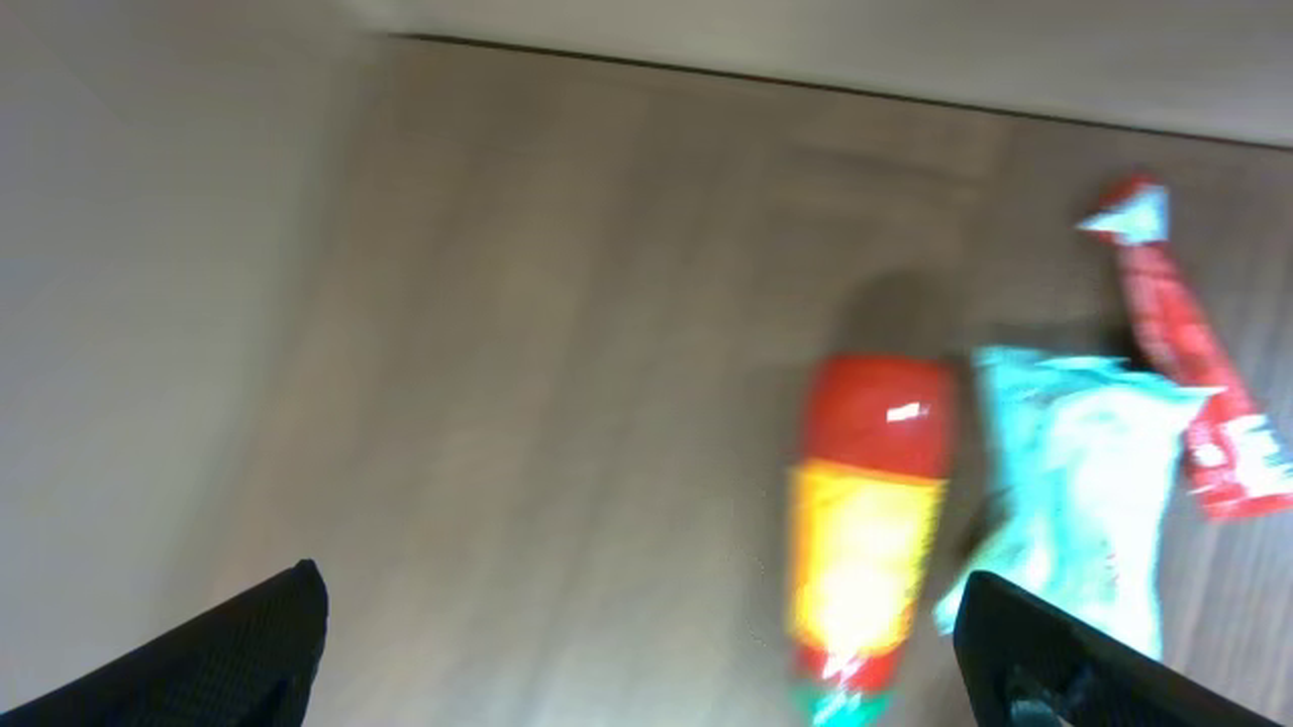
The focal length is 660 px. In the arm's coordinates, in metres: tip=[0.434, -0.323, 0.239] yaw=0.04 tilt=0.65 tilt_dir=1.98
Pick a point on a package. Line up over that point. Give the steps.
Package: at (1241, 465)
Where the gripper would land: (774, 512)
Offset right in the picture ≈ 0.197 m
Offset up in the picture ≈ 0.023 m
Picture right, in the arm's axes = (cos(yaw), sin(yaw)) = (cos(0.04), sin(0.04)) = (0.999, 0.040)
Picture up, in the arm's axes = (-sin(yaw), cos(yaw)) = (-0.040, 0.999)
Move = offset right * picture right + offset up * picture up = 0.197 * (0.999, 0.040) + 0.023 * (-0.040, 0.999) = (0.196, 0.031) m
New position = tip + move = (0.434, -0.323) + (0.196, 0.031) = (0.630, -0.292) m
Distance to move = sqrt(0.196^2 + 0.031^2) = 0.198 m
Lined up already (within 0.02 m)? 0.198 >= 0.02, so no
